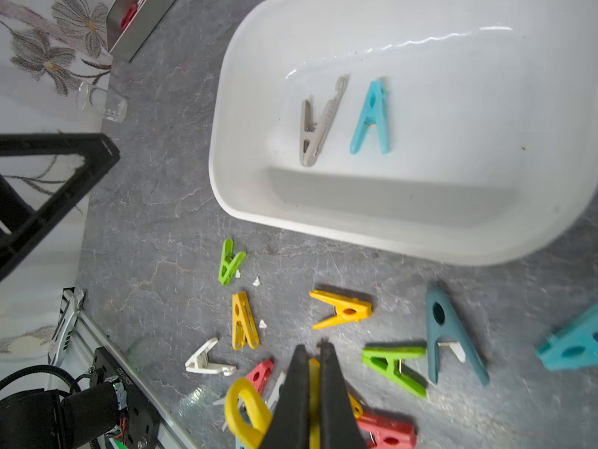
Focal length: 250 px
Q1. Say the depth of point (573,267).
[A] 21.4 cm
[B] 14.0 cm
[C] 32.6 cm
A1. B

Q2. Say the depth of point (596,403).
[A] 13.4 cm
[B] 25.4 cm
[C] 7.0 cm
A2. A

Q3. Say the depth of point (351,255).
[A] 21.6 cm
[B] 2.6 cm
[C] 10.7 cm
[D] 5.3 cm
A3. A

